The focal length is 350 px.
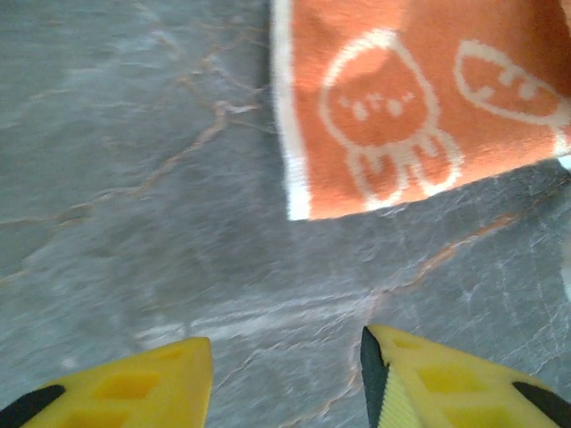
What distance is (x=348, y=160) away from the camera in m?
0.112

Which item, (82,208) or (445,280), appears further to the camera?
(445,280)

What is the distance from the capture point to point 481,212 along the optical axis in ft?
0.498

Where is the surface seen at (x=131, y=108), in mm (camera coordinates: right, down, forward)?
(-48, -34, 111)

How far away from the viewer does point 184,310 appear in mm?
125

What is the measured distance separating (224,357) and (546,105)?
0.150 meters

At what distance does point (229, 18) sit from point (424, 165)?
8.0 cm

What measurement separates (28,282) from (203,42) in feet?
0.313

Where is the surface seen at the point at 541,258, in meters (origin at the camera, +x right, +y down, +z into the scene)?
(0.123, 0.021, 0.165)

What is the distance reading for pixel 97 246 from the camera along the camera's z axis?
0.115 m

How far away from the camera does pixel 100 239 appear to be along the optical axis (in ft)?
0.376

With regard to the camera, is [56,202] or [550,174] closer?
[56,202]

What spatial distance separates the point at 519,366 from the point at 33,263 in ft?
0.706

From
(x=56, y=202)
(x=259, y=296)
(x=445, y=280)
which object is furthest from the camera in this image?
(x=445, y=280)

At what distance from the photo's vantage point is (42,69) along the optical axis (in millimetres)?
103

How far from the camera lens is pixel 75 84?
0.106m

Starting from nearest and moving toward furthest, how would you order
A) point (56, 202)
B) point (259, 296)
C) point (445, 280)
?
point (56, 202)
point (259, 296)
point (445, 280)

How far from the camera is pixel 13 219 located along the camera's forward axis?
4.23 inches

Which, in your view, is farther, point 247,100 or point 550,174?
point 550,174

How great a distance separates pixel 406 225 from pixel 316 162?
58 mm

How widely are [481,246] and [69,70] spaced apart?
171 millimetres

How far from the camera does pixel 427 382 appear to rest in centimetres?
6.7

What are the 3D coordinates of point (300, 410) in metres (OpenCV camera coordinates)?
(0.008, 0.081, 0.144)
